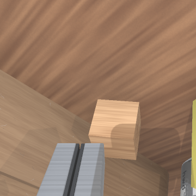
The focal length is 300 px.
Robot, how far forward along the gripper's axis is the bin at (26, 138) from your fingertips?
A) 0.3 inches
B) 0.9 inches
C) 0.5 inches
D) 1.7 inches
D) 1.7 inches
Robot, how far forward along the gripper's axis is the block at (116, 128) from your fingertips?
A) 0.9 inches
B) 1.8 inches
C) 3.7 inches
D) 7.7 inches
B) 1.8 inches
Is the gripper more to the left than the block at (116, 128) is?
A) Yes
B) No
A) Yes
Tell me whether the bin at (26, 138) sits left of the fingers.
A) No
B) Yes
B) Yes
